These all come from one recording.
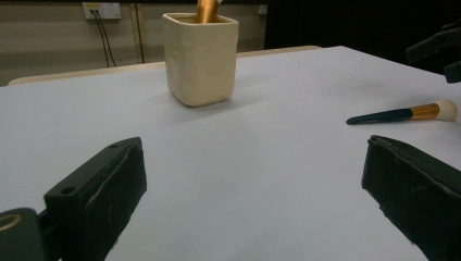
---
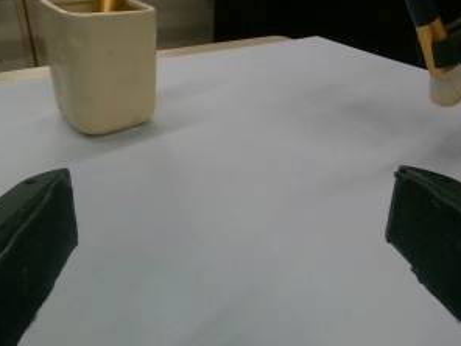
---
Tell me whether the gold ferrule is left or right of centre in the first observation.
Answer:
right
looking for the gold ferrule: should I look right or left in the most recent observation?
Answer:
right
